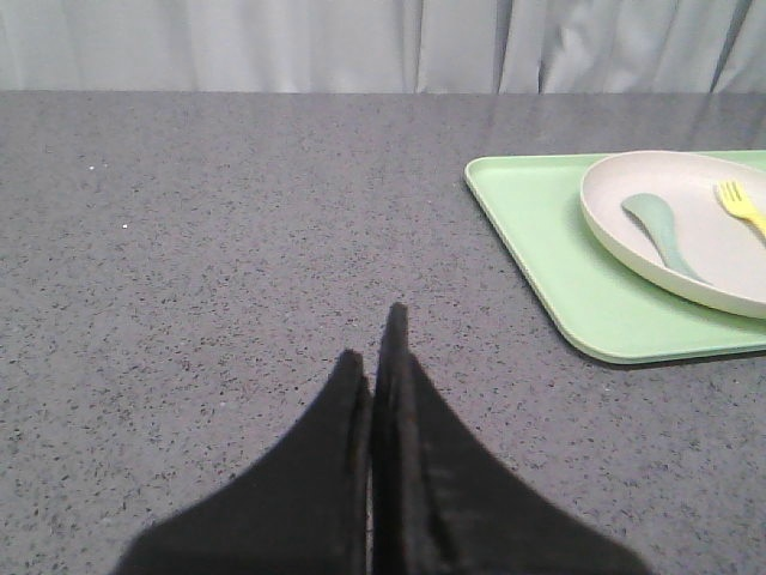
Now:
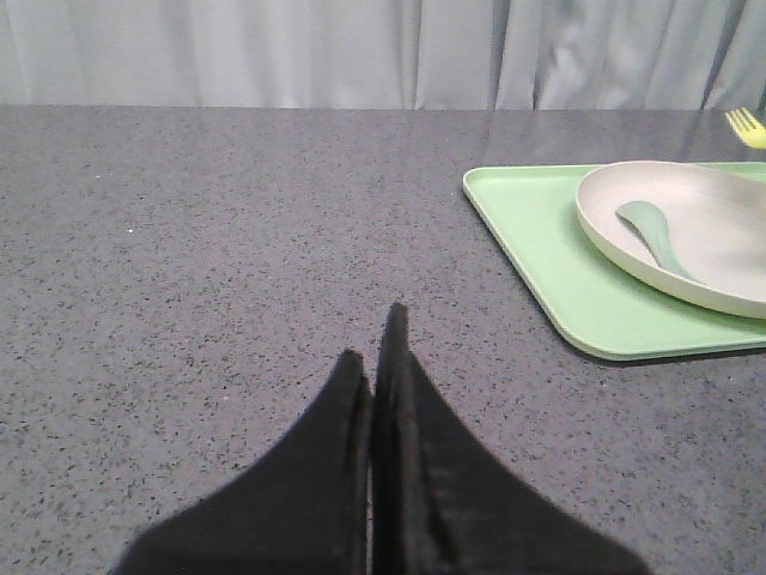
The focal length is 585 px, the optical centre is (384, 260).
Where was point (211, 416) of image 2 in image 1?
[207, 423]
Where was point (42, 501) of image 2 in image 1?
[36, 513]
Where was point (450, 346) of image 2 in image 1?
[451, 349]
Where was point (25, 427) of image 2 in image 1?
[19, 435]
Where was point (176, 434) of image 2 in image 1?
[172, 442]
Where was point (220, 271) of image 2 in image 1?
[217, 269]
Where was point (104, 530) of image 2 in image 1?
[100, 543]
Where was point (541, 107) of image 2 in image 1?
[547, 90]
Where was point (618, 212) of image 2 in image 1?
[623, 206]
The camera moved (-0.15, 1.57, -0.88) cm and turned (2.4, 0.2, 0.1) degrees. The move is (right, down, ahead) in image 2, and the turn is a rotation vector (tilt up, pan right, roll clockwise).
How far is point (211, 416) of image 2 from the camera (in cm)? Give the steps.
In image 1: (207, 423)
Lens distortion: small
With the camera's turn undone = (207, 423) rotated by (-2.4, -0.2, -0.1) degrees = (203, 450)
Shift in y = 450 - 416 = 34 px
Pixels from centre = 450 - 260 = 190 px
Depth = (focal length * move down - pixels from centre * move ahead) / shift = (585 * 1.57 - 190 * (-0.88)) / 34 = (918.45 - (-167.2)) / 34 = 1085.65 / 34 = 31.9 cm
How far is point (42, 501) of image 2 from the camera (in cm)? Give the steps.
In image 1: (36, 513)
Lens distortion: small
With the camera's turn undone = (36, 513) rotated by (-2.4, -0.2, -0.1) degrees = (27, 544)
Shift in y = 544 - 501 = 43 px
Pixels from centre = 544 - 260 = 284 px
Depth = (focal length * move down - pixels from centre * move ahead) / shift = (585 * 1.57 - 284 * (-0.88)) / 43 = (918.45 - (-249.92)) / 43 = 1168.37 / 43 = 27.2 cm
